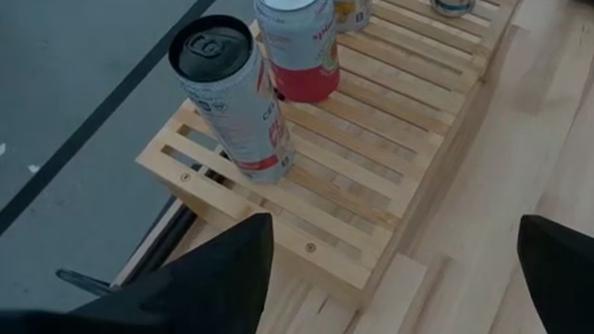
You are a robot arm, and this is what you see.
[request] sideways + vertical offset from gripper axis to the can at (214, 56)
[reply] left 10.6 cm, then up 2.5 cm
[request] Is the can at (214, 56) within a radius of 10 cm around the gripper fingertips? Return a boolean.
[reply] false
